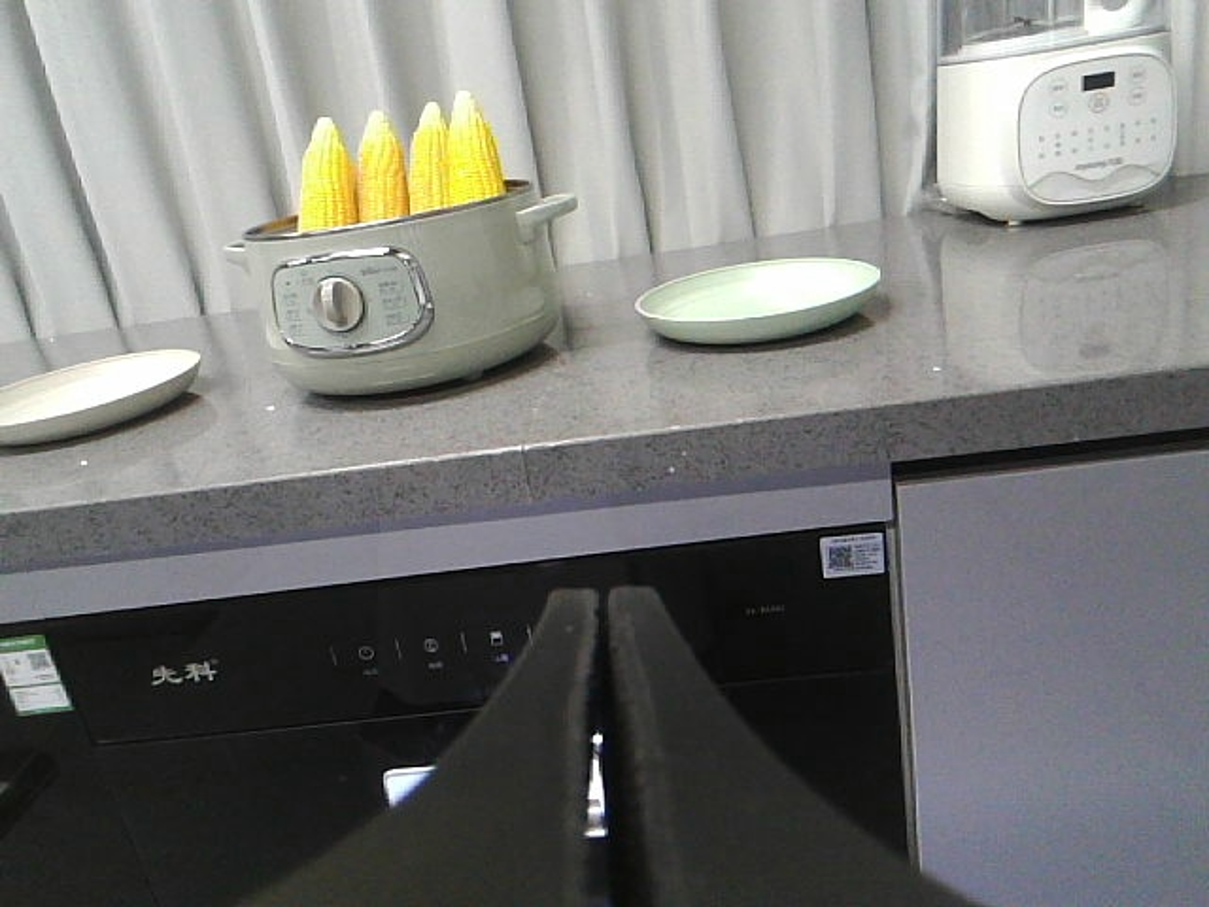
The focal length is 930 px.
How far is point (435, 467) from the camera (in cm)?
59.2
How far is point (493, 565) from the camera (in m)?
0.632
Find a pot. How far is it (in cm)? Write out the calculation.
Location: (429, 297)
Opposite edges: (262, 317), (552, 270)
Size in the image = √((552 − 262)² + (317 − 270)²) = 294 px
Real size ≈ 22.7 cm
Depth = focal length × real size ÷ size in the image = 930 × 22.7 ÷ 294 = 71.8 cm
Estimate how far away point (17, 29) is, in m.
1.151
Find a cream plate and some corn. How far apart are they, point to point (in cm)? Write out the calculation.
Cream plate: pixel (769, 288), depth ≈ 83.5 cm
Corn: pixel (329, 180), depth ≈ 80.3 cm
Offset across the image ≈ 39.3 cm
Depth offset = 83.5 − 80.3 = 3.2 cm
Straight-line distance = √(offset across the image² + depth offset²) = √(39.3² + 3.2²) = 39.4 cm
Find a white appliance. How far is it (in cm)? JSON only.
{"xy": [1055, 89], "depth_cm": 88.5}
